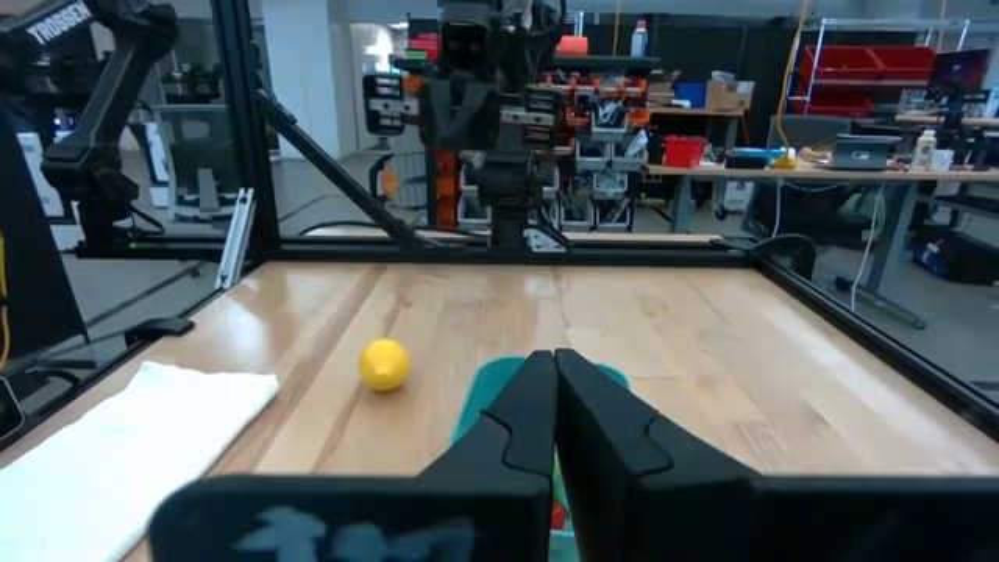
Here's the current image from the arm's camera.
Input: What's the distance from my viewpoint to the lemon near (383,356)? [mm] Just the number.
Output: 413
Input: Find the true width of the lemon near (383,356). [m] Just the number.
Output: 0.039
